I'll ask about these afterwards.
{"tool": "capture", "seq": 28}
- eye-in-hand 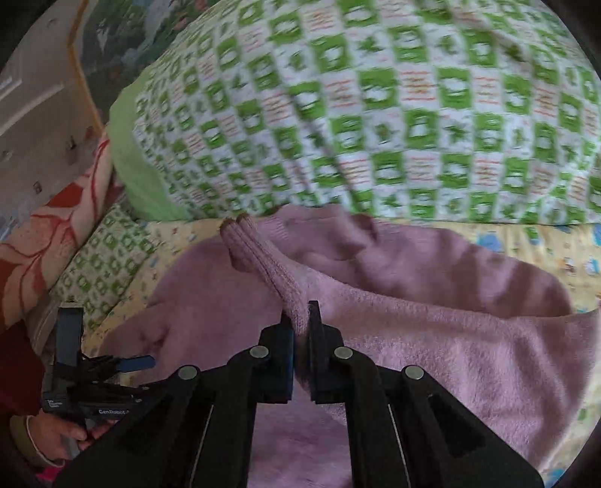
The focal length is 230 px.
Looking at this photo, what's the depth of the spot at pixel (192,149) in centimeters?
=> Approximately 32.4cm.
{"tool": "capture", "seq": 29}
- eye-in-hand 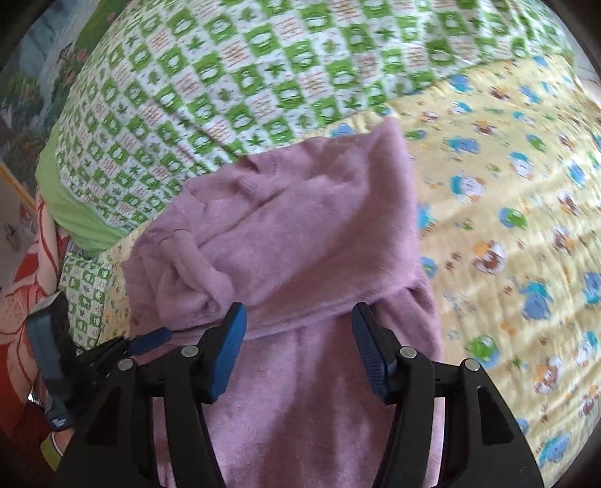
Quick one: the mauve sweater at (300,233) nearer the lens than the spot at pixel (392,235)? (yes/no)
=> No.
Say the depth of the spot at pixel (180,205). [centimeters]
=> Approximately 36.2cm.
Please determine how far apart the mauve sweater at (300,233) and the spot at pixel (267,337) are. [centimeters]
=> Approximately 11.3cm.
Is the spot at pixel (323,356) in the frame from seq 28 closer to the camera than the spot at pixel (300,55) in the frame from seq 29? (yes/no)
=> Yes.
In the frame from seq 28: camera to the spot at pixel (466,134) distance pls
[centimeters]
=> Approximately 17.0cm.
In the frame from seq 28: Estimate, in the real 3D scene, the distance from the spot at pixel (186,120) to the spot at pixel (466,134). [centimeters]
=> Approximately 37.9cm.
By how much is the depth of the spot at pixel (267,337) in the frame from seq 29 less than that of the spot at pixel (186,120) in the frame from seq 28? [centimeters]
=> 7.6cm.
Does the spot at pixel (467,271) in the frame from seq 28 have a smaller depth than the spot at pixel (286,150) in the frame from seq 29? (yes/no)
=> Yes.
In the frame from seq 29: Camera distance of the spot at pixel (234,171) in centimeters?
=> Approximately 32.5cm.
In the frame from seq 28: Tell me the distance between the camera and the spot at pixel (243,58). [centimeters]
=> Approximately 20.3cm.
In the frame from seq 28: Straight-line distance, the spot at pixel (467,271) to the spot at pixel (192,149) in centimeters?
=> Approximately 41.2cm.
